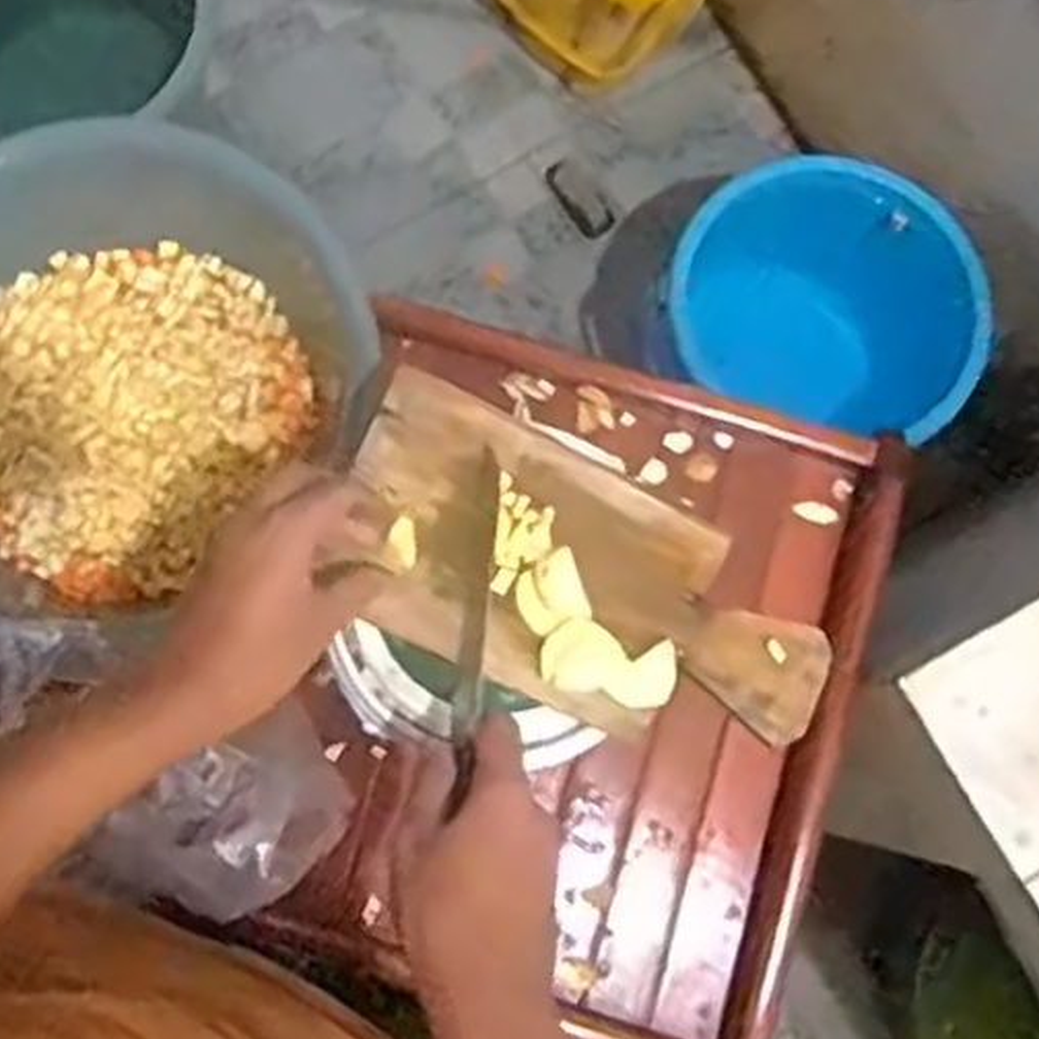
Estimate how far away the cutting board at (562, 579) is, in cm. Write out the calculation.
Endpoints: (352, 476), (820, 702)
Actual size ≈ 26.0 cm
Size in the image = sqrt((820 - 352)^2 + (702 - 476)^2) = 520 px
Focal length ≈ 1230 px
Depth = focal length * actual size / size in the image = 1230 * 26.0 / 520 = 61.5 cm
